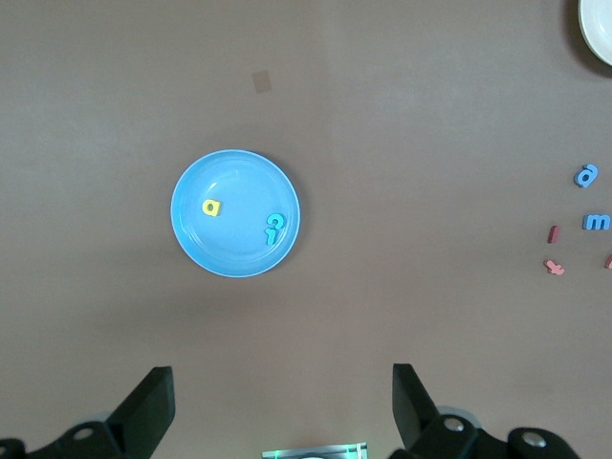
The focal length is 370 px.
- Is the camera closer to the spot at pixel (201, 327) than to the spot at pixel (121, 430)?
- No.
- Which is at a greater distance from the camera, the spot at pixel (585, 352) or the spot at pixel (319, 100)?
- The spot at pixel (585, 352).
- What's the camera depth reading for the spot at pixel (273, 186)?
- 57.4cm.
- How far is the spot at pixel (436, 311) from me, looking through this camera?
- 62.3cm.
